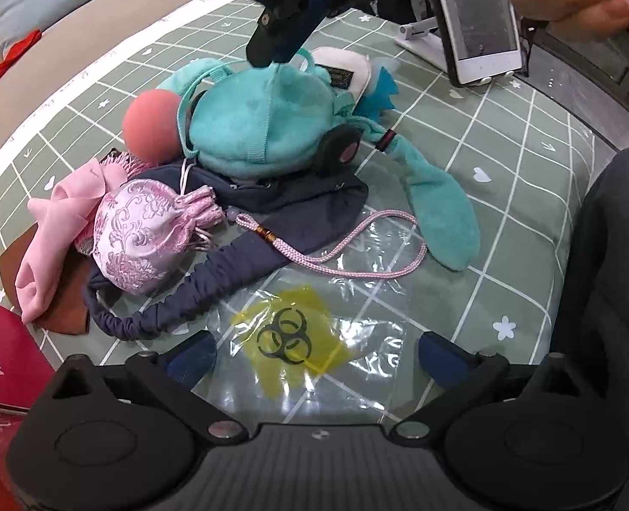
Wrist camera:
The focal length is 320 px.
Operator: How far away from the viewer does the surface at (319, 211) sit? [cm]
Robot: Close to 17.7 cm.
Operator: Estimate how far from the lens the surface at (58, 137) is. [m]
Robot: 0.234 m.
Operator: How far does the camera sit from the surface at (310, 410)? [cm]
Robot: Around 13.7 cm.
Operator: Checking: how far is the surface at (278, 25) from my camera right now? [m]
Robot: Roughly 0.116 m.
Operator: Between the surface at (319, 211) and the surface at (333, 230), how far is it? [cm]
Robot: 1.4 cm
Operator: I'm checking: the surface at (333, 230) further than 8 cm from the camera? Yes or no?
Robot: Yes.
